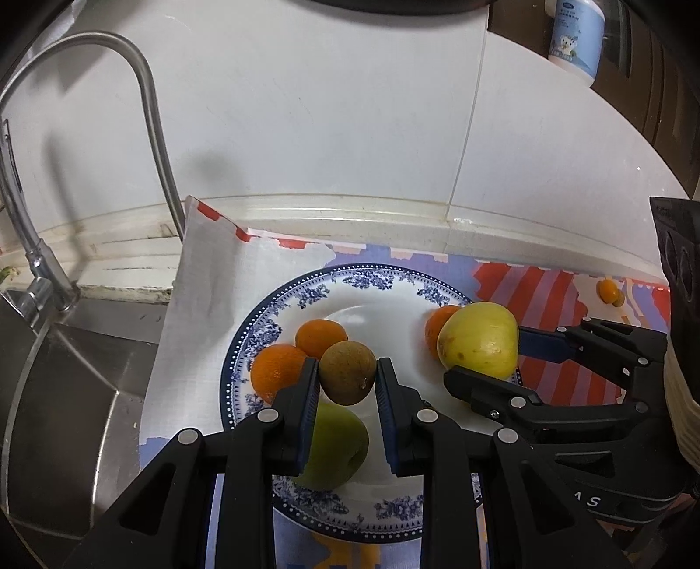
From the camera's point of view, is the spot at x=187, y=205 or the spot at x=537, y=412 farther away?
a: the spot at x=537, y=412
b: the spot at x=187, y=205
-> b
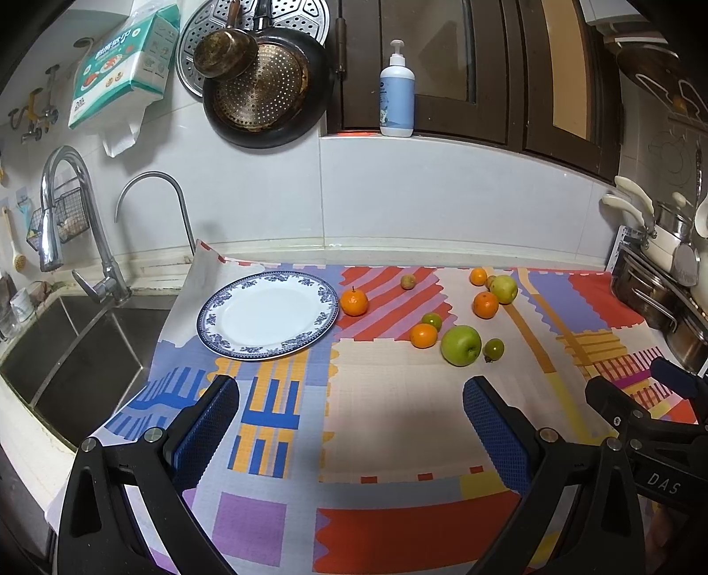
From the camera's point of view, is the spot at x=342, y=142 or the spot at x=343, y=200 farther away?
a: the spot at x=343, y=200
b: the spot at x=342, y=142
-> a
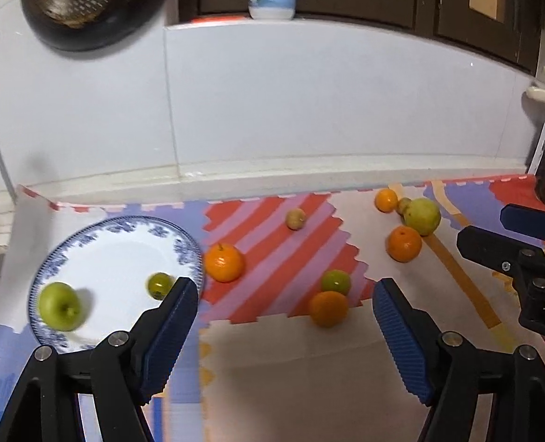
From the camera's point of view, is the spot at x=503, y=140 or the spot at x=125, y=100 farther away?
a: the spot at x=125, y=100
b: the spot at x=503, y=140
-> b
